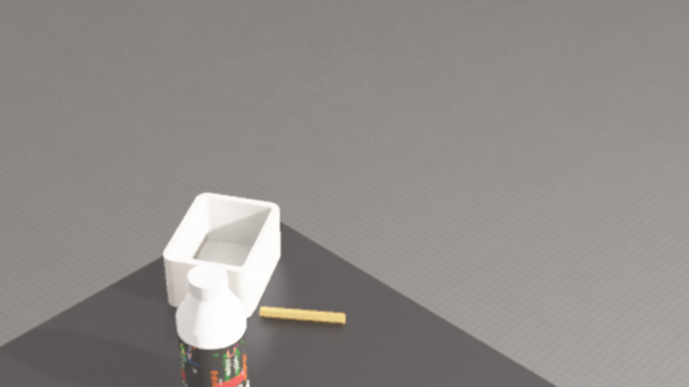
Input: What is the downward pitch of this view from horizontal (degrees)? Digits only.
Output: 35
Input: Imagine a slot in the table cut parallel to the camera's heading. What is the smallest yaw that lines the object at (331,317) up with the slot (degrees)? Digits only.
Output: 85
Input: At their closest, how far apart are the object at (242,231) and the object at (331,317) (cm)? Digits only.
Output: 0.8
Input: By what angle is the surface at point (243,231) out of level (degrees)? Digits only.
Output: 90
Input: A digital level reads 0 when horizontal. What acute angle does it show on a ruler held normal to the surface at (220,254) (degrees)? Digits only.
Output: 90
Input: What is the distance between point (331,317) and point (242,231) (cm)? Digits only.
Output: 14.3
